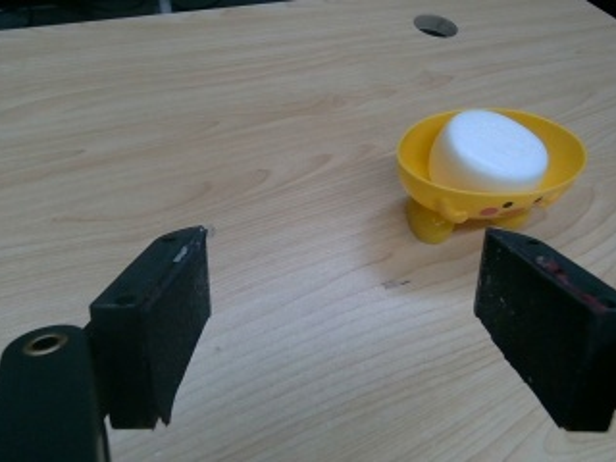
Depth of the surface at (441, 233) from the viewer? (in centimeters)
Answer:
26.9
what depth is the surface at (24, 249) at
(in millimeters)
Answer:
240
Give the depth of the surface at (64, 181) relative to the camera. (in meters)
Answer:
0.273
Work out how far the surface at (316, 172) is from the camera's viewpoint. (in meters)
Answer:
0.304
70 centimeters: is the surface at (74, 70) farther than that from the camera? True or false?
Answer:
false
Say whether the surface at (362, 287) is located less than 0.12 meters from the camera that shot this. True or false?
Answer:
false
